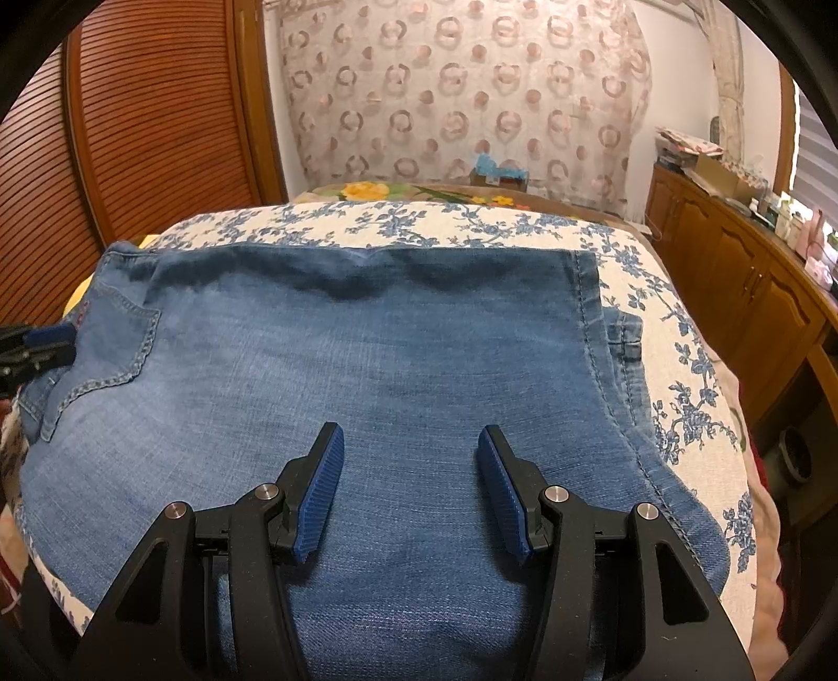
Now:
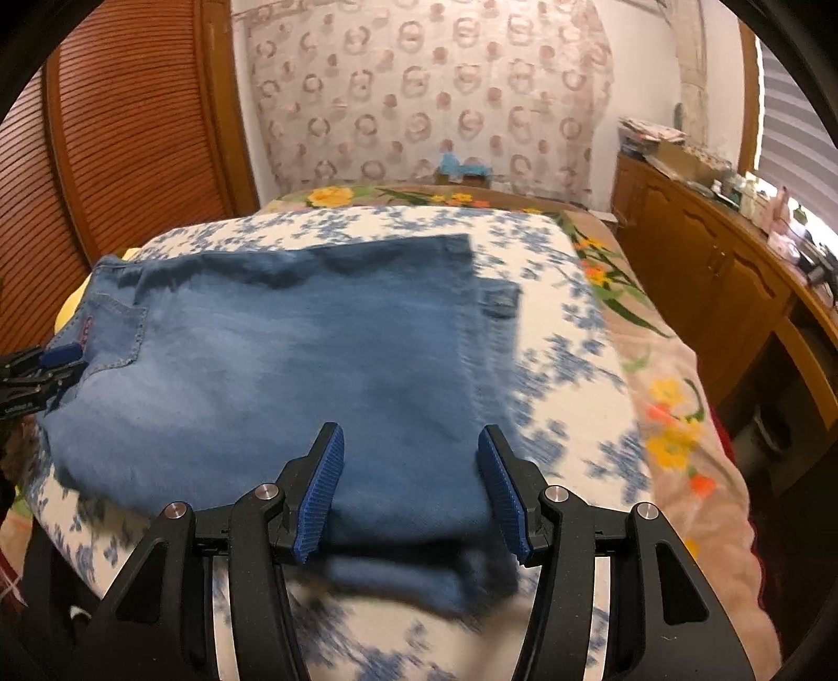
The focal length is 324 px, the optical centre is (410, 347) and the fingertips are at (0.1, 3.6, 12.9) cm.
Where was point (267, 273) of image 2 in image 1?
[329, 278]
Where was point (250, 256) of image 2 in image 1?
[298, 253]
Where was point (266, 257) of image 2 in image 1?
[323, 256]
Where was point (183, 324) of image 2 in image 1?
[207, 337]
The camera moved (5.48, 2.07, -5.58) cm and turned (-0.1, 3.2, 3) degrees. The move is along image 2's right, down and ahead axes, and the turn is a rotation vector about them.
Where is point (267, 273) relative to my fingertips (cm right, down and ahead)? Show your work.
Match in image 1: (329, 278)
Lens distortion: too large to triangulate
Estimated depth ≈ 24.4 cm
Right of the camera ≈ -11.7 cm
Down from the camera ≈ -6.1 cm
From the fingertips = (right, down, depth) − fingertips = (-11.7, -6.1, 24.4) − (0.1, 3.6, 12.9) = (-11.8, -9.7, 11.5) cm
If I closed now, would that point be between the fingertips? no
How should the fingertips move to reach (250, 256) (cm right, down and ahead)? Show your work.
Match in image 1: (298, 253)
Lens distortion: too large to triangulate
Estimated depth ≈ 24.8 cm
Right of the camera ≈ -13.9 cm
Down from the camera ≈ -7.8 cm
From the fingertips = (right, down, depth) − fingertips = (-13.9, -7.8, 24.8) − (0.1, 3.6, 12.9) = (-14.0, -11.4, 11.9) cm
If I closed now, would that point be between the fingertips? no
